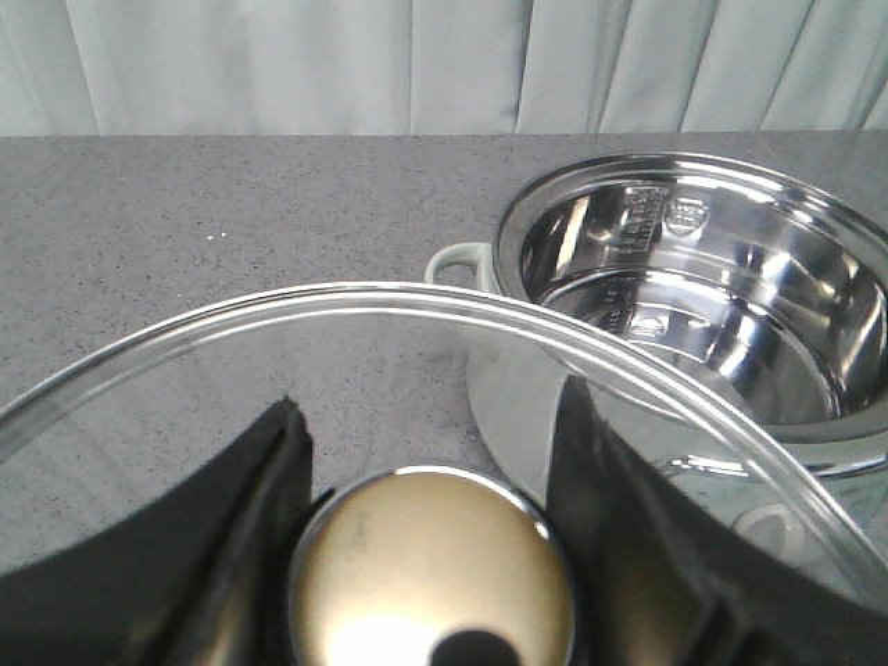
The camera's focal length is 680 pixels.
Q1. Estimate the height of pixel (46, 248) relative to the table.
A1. about 0.000 m

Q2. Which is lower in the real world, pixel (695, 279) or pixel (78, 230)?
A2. pixel (78, 230)

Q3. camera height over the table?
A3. about 0.358 m

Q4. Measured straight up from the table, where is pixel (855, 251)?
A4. about 0.123 m

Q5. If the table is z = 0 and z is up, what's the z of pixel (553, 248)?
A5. about 0.095 m

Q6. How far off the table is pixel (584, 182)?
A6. about 0.127 m

